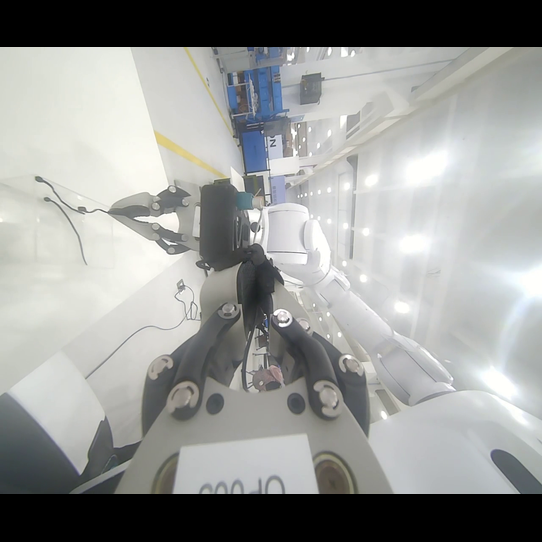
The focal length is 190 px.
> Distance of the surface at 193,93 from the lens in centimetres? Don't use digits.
two hundred sixty centimetres
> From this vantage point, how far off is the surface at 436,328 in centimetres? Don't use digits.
four hundred eleven centimetres
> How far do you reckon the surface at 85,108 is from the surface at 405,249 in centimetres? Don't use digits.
five hundred sixty-four centimetres
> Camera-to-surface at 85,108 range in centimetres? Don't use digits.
thirty centimetres
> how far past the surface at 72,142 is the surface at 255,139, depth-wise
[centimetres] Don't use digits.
five hundred nine centimetres
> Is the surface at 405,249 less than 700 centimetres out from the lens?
yes
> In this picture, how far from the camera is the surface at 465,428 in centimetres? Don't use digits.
twenty-six centimetres
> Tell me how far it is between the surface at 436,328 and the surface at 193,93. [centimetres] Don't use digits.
six hundred twenty-one centimetres
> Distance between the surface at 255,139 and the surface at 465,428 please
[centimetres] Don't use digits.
six hundred forty-four centimetres
